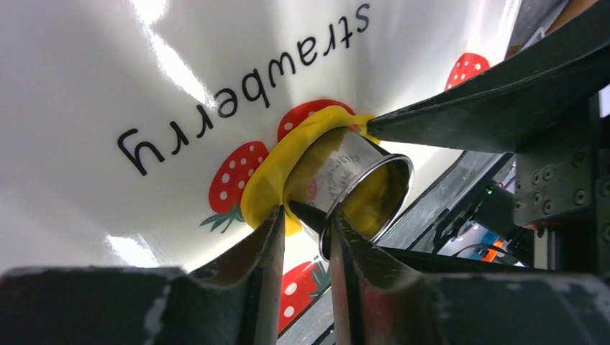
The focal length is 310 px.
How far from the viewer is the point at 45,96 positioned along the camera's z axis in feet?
0.236

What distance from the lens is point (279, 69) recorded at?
113mm

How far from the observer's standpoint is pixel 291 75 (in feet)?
0.388

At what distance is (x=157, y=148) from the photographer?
3.83 inches

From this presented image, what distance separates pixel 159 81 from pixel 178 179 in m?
0.035

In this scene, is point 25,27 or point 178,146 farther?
point 178,146

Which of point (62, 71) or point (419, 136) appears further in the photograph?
point (419, 136)

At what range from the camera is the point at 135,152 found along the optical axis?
0.305ft

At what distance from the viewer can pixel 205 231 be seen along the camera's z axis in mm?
130

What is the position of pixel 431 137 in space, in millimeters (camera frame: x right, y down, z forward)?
(62, -19, 159)

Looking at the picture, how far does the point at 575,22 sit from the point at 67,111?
0.510 ft

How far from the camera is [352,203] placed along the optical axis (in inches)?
6.19

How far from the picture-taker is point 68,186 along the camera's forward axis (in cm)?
8.5

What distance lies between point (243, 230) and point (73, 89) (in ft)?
0.294

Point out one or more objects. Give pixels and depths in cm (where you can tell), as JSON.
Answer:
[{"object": "strawberry tray", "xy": [108, 72], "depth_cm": 7.8}, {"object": "dough", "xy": [267, 181], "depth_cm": 13.5}, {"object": "ring cutter", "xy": [352, 169]}]

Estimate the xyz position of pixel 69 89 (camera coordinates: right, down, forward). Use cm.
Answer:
(-5.8, -2.0, 7.4)
